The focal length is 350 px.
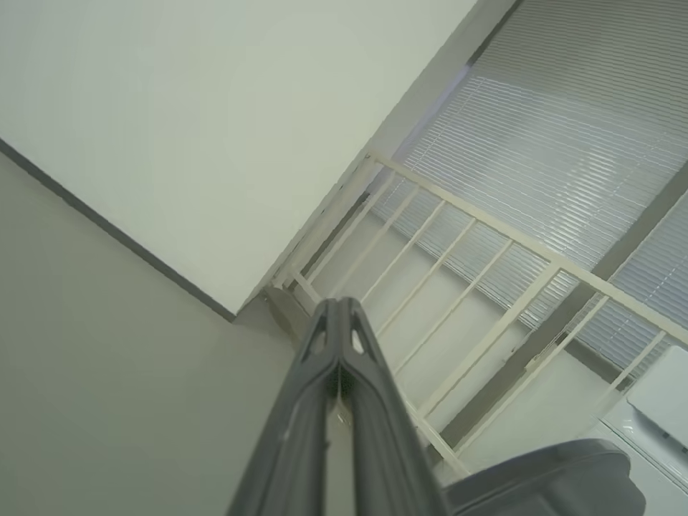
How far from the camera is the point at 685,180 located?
1188 mm

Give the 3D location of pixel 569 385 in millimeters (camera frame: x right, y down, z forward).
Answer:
(750, 426, 1128)

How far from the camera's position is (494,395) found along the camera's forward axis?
1.229 m

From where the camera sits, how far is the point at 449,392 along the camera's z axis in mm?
1219

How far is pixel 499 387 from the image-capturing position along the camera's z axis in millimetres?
1227

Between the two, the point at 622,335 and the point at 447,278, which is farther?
the point at 447,278

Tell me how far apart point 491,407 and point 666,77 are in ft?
4.774

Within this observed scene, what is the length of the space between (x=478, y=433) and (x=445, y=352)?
1.070 ft

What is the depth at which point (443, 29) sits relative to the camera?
4.815 feet

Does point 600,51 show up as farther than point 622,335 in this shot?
Yes

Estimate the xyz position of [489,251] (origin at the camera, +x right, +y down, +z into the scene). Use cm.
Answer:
(61.4, -2.1, 147.1)

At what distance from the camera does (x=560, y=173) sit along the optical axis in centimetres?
144.7

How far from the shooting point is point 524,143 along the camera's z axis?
62.38 inches

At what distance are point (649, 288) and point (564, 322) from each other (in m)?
0.289

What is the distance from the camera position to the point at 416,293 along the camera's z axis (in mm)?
1567

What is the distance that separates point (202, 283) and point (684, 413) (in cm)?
153.9

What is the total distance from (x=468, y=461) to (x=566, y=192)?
110.5 cm

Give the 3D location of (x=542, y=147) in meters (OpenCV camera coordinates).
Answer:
(0.861, -0.477, 1.530)

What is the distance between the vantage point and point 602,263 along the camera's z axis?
4.067 feet

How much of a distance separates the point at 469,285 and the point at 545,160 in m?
0.627
